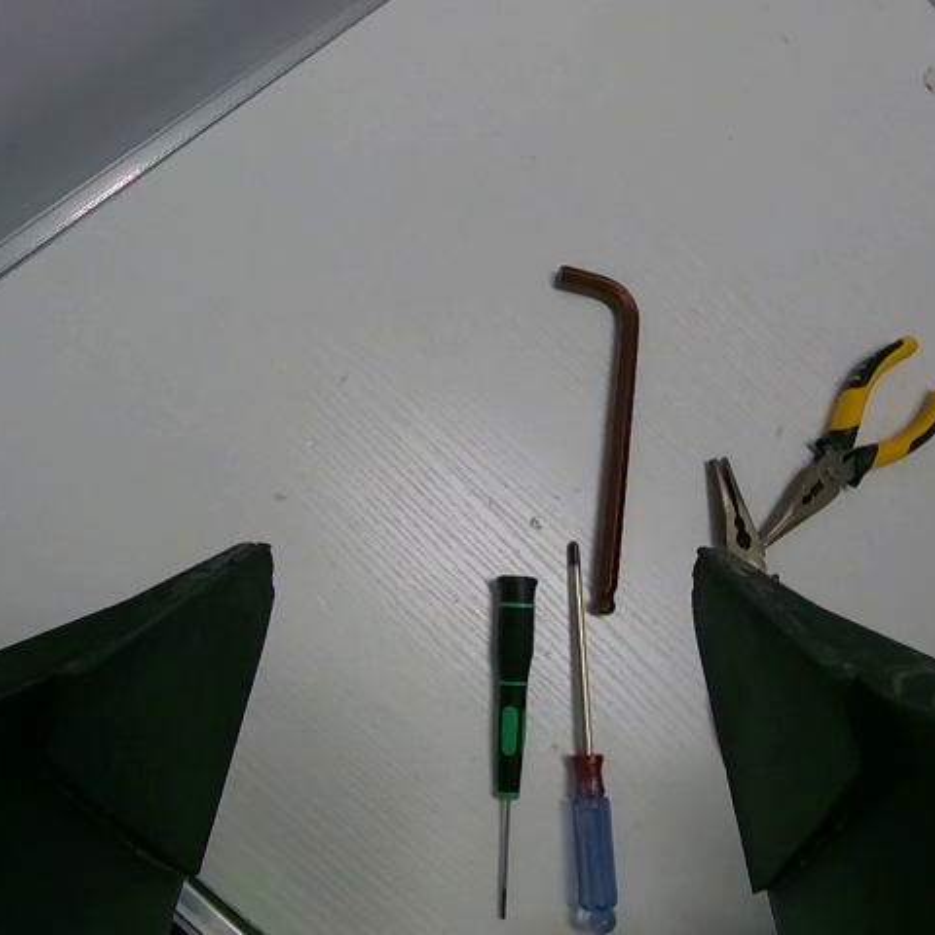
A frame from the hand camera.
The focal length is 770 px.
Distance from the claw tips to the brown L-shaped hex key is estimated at 11 inches.
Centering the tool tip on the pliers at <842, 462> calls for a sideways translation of 7 inches to the right.
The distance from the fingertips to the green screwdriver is 8 inches.
